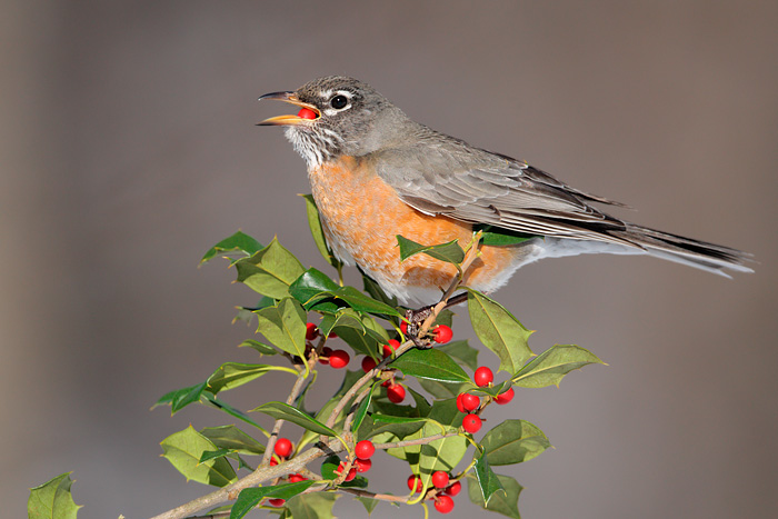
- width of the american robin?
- About 8.4 cm.
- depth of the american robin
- About 47.3 cm.
